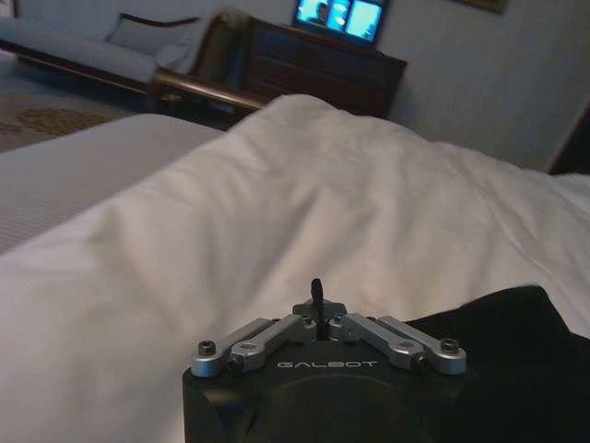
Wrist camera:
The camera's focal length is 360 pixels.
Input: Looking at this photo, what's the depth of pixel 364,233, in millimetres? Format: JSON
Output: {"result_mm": 418}
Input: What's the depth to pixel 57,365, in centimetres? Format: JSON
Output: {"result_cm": 15.1}
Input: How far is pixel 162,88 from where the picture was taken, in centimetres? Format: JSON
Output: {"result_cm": 133.1}
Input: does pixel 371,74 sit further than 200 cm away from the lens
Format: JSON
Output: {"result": true}
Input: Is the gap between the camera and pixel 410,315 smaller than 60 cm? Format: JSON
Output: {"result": true}
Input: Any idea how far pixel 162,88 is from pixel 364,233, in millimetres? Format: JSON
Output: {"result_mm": 1195}
